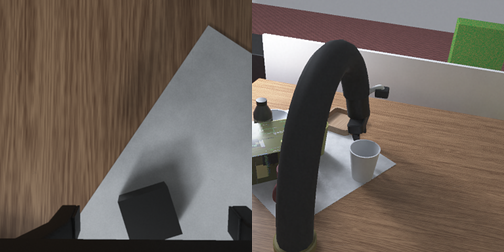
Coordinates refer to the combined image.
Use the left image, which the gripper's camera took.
Q: How far does the arm still need to advance before the fingertips are even with the block?
A: Something like 1.7 centimeters.
